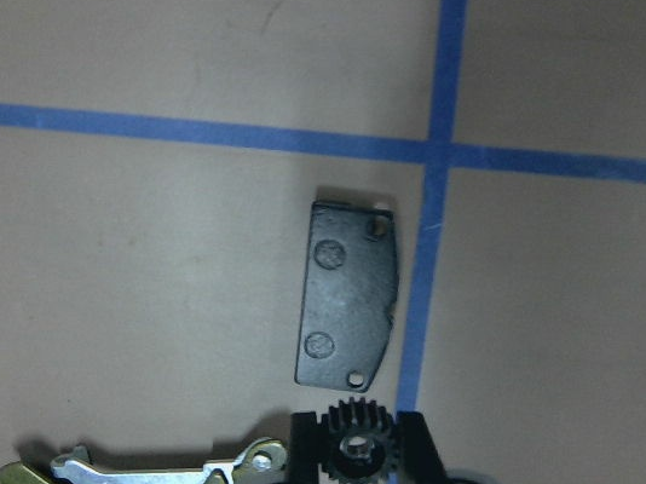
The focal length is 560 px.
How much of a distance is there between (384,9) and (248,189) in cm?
9.1

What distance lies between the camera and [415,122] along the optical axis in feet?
0.76

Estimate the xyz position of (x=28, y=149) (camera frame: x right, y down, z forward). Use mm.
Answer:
(-130, -41, 245)

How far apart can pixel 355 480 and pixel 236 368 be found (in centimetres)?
16.0

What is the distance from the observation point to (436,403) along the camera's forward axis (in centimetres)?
27.3

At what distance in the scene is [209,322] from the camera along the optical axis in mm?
267

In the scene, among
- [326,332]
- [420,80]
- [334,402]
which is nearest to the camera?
[420,80]

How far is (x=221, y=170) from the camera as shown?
0.795ft

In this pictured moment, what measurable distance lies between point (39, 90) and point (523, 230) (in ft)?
0.70

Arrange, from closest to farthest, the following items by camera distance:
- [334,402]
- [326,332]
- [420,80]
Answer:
1. [420,80]
2. [326,332]
3. [334,402]

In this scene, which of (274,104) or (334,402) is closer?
(274,104)

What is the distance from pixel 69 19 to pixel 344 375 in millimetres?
193

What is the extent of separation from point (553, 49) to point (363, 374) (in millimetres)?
159

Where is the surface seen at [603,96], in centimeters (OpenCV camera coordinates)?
(11.0, -5.7, 22.3)

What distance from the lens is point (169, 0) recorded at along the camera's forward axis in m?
0.22

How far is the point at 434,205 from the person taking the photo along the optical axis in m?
0.24

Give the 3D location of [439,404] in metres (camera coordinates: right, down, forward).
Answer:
(0.057, 0.079, 0.274)

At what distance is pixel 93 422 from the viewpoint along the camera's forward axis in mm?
290

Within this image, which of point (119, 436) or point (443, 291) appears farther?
point (119, 436)

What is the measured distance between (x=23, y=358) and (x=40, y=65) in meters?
0.14

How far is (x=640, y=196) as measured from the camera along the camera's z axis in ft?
0.77

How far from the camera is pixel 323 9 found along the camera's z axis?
22.0 cm

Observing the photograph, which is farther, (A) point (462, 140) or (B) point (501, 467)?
(B) point (501, 467)
